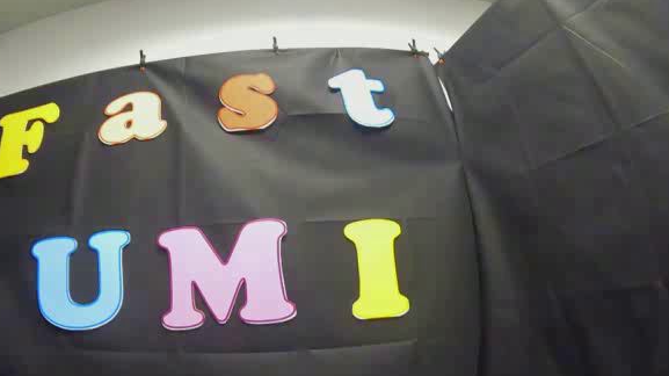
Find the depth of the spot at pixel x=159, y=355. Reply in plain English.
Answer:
I'd say 2.6 feet.
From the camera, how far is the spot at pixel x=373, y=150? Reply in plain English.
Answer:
Roughly 4.0 feet from the viewpoint.
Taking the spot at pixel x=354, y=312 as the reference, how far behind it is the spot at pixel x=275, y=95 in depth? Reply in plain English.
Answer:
About 1.2 feet.
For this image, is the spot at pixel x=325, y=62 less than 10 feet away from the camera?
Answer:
Yes.
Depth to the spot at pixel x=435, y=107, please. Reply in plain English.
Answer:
Maybe 4.5 feet.
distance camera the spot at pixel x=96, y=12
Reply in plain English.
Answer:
I'd say 6.5 feet.
